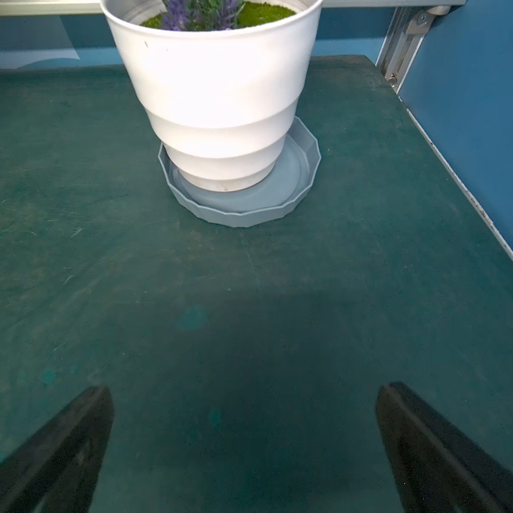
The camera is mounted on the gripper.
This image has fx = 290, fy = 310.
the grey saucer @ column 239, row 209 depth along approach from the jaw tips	15.7 cm
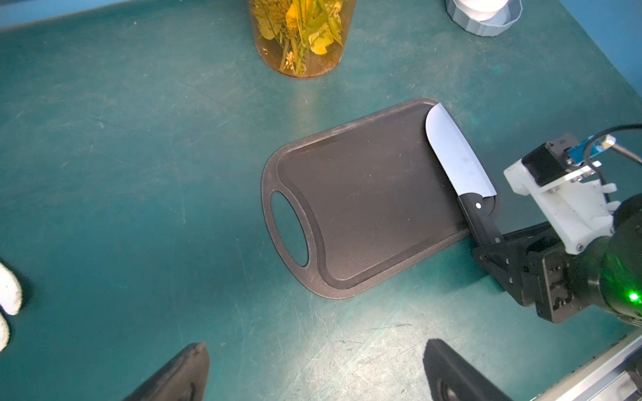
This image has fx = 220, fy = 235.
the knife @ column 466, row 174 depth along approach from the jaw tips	23.8 cm
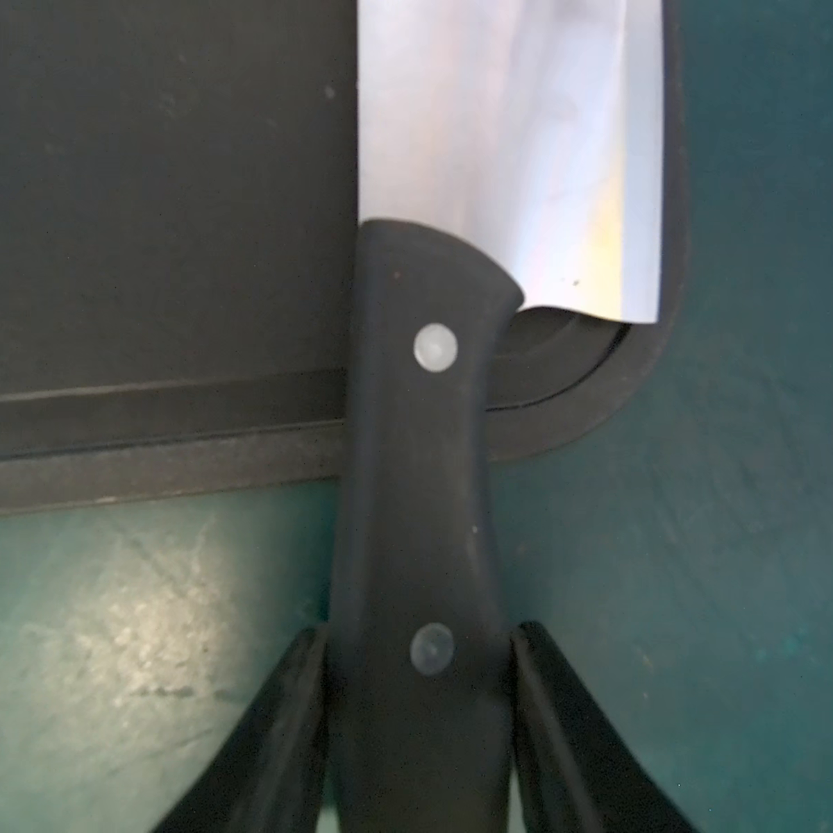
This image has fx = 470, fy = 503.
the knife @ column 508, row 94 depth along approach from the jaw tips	5.1 cm
